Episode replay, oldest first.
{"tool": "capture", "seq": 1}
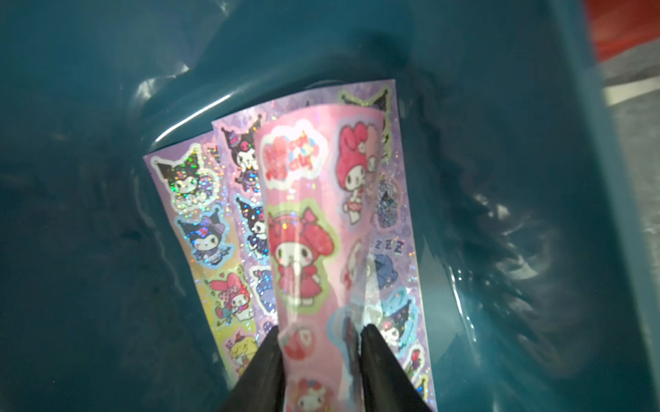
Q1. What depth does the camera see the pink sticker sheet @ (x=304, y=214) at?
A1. 5.7 cm.

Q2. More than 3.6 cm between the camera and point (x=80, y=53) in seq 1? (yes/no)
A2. Yes.

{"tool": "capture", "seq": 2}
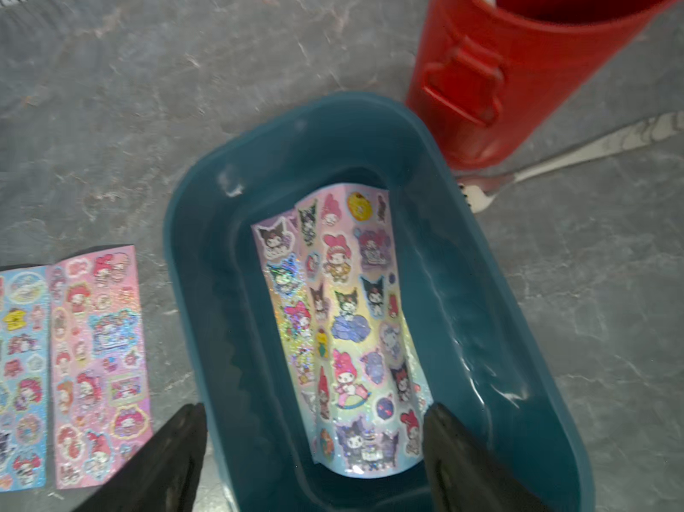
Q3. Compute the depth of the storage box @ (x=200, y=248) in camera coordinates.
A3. 18.5 cm.

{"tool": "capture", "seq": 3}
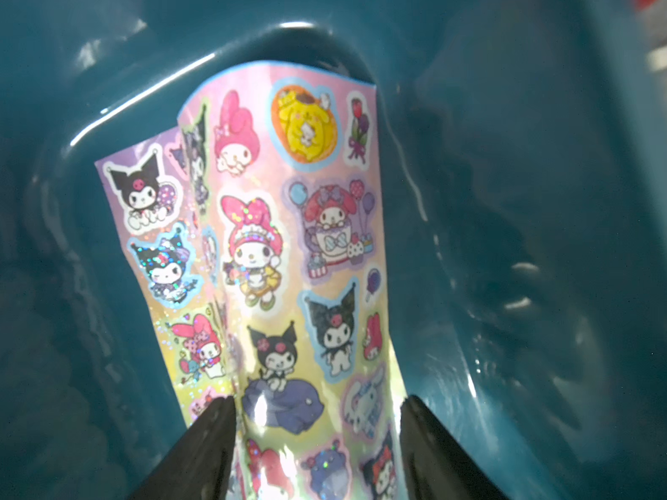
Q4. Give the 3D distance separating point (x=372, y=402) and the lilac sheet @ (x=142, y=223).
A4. 10.3 cm.

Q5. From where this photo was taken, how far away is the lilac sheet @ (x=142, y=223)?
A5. 10.5 cm.

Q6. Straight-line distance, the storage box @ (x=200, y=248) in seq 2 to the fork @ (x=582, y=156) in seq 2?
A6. 27.3 cm.

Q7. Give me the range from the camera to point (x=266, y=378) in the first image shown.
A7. 6.5 cm.

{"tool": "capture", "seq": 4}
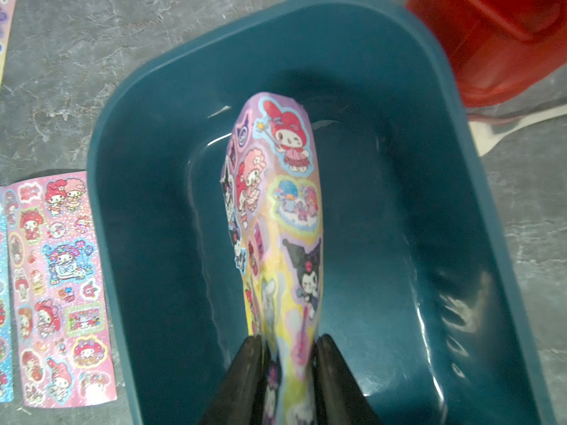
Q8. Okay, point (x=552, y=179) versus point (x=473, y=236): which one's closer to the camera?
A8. Point (x=473, y=236).

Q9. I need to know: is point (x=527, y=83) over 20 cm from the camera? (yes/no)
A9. No.

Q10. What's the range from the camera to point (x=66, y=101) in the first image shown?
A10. 7.2 cm.

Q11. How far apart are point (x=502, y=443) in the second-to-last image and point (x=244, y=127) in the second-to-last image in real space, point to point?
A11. 13.1 cm.

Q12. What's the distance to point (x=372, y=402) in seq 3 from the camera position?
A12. 9.4 cm.

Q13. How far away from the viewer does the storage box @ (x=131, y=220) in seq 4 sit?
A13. 12.6 cm.

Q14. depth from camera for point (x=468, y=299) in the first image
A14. 11.3 cm.

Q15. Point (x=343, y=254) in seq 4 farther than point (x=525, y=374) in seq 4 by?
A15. 6.8 cm.

